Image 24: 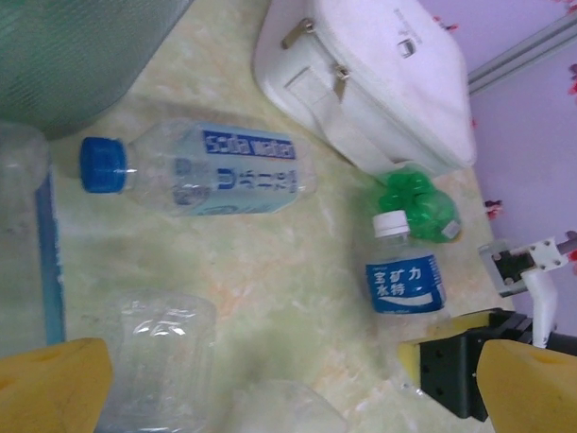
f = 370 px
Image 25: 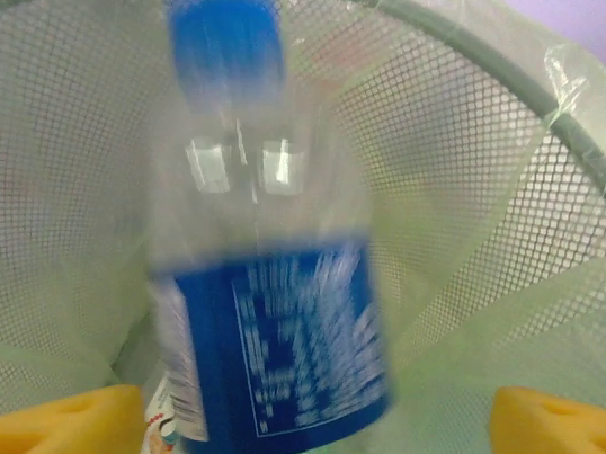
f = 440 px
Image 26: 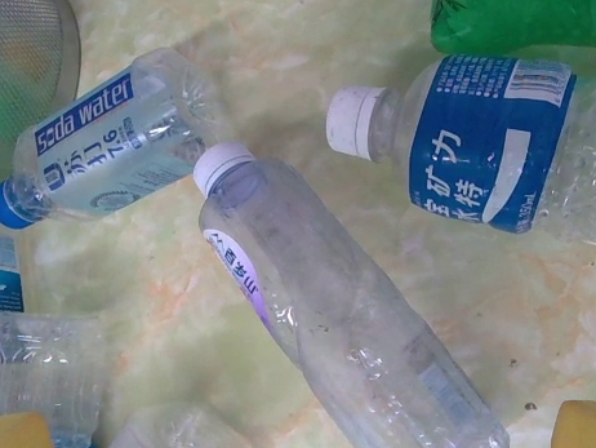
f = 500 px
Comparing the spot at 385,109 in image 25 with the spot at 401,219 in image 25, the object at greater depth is the spot at 401,219 in image 25.
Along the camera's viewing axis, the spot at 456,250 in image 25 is 207 mm out.
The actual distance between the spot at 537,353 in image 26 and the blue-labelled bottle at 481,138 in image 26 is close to 97 mm.
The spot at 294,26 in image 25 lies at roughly 185 mm from the camera.
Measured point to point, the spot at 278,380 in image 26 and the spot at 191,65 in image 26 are 177 mm apart.
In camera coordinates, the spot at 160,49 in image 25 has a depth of 187 mm.
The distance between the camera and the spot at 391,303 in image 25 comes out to 274 mm.
